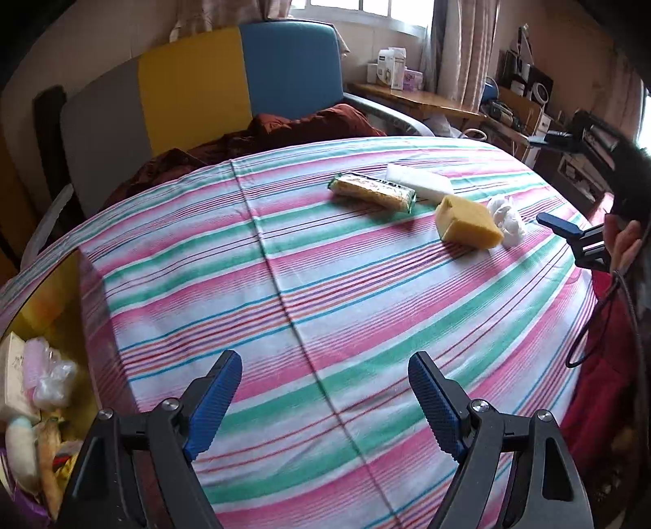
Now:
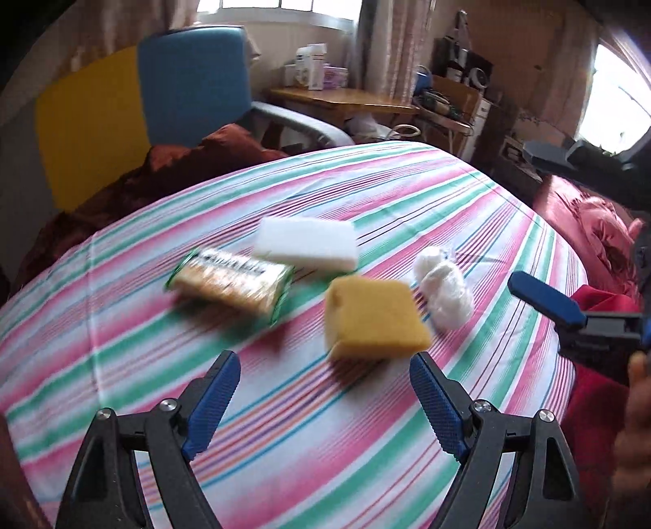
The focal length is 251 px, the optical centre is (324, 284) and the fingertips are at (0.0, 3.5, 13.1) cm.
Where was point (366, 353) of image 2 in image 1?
[465, 240]
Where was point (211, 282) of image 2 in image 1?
[365, 187]
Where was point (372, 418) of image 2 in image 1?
[469, 277]
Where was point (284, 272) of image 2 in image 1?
[412, 191]
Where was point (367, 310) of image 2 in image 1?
[466, 211]
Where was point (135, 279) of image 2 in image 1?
[288, 184]
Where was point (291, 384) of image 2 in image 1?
[420, 248]
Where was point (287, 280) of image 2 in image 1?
[413, 197]
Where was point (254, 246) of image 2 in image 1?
[388, 176]
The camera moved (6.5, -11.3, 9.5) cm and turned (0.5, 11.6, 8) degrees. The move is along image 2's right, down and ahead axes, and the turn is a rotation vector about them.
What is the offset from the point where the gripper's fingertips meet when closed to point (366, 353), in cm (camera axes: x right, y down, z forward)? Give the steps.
Match in image 1: (465, 240)
Lens distortion: too large to triangulate
Depth ≈ 16.0 cm
Right of the camera ≈ 2.8 cm
Down from the camera ≈ 4.6 cm
Offset = (right, down, depth) - fingertips = (2.8, 4.6, 16.0) - (0.0, 3.5, 13.1) = (2.8, 1.1, 2.9) cm
Between the fingers? no
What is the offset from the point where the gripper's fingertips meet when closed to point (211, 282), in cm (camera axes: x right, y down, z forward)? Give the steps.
Match in image 1: (365, 187)
Lens distortion: too large to triangulate
Depth ≈ 18.4 cm
Right of the camera ≈ -8.9 cm
Down from the camera ≈ -0.2 cm
Offset = (right, down, depth) - fingertips = (-8.9, -0.2, 18.4) - (0.0, 3.5, 13.1) = (-8.9, -3.7, 5.3) cm
Between the fingers? no
